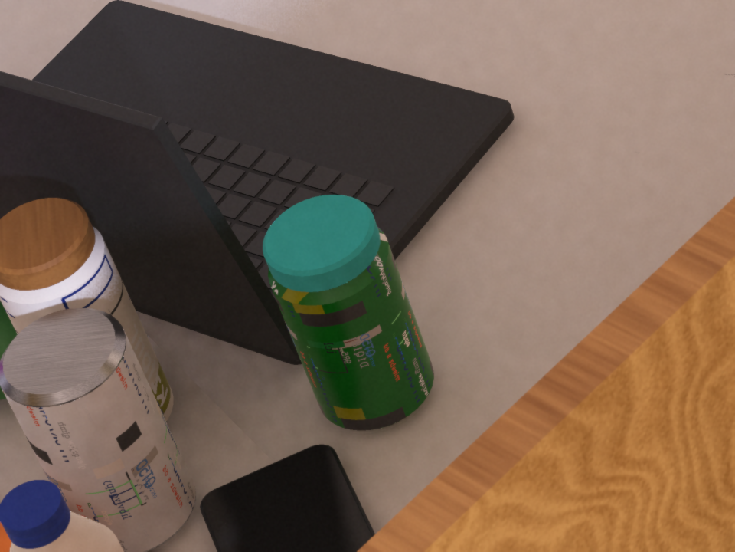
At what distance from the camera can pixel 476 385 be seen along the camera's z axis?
1.45 meters

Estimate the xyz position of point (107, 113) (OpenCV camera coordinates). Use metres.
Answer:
(-0.127, -0.079, 1.359)

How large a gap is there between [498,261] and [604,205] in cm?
6.6

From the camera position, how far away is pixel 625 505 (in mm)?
1000

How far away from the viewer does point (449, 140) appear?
5.161ft

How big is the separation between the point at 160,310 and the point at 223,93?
0.18 m

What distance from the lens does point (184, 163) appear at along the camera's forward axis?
1366 mm

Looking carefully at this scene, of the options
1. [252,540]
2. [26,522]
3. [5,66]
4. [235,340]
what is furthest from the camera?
[5,66]

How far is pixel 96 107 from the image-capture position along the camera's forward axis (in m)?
1.36

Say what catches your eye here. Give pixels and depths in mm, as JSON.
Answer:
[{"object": "can", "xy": [98, 426], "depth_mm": 1356}, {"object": "jar", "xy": [347, 312], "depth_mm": 1380}]

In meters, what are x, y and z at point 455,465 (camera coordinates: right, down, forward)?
(0.030, 0.065, 0.953)

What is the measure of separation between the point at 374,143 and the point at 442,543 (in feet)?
2.22

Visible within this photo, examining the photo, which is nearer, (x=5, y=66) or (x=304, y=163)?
(x=304, y=163)

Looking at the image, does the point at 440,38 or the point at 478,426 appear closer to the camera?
the point at 478,426

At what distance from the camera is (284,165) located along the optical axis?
5.237ft

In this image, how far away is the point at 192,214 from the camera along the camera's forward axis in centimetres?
139.8

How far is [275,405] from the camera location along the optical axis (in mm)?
1476

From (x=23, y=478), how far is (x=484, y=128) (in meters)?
0.33
